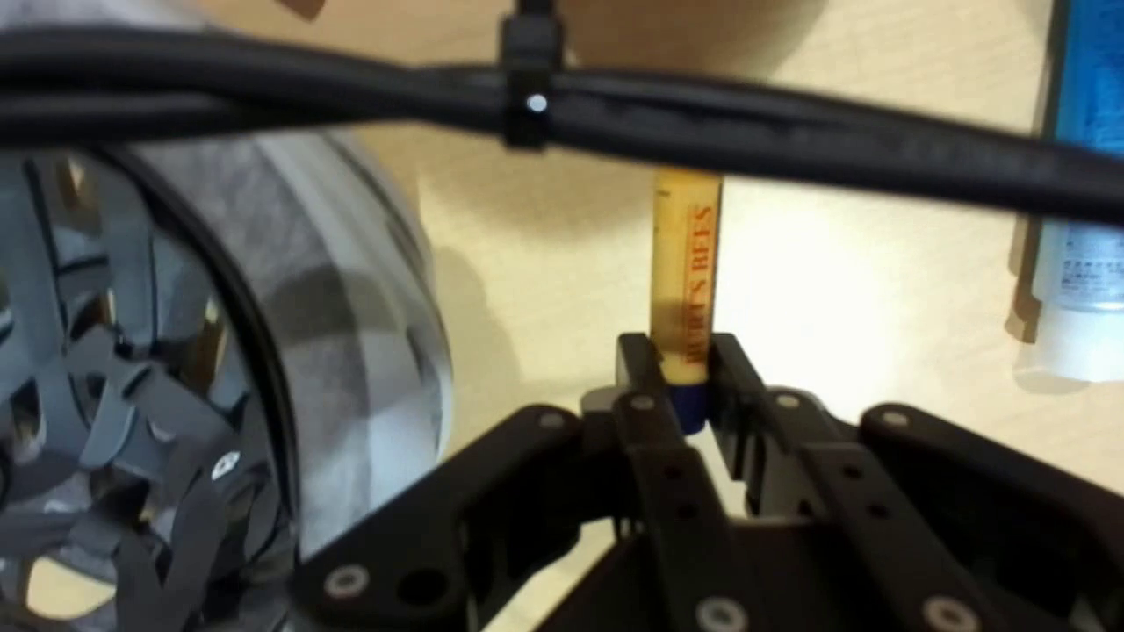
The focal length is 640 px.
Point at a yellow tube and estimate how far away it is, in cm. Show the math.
Pixel: (685, 255)
Endpoints: (651, 299), (713, 303)
Size in the image = √((713 - 651)² + (303 - 299)²) = 62 px
True size ≈ 1.5 cm
Depth = focal length × true size / size in the image = 640 × 1.5 / 62 = 15.5 cm
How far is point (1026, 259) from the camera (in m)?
0.241
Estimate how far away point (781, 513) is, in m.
0.121
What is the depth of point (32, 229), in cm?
21.6
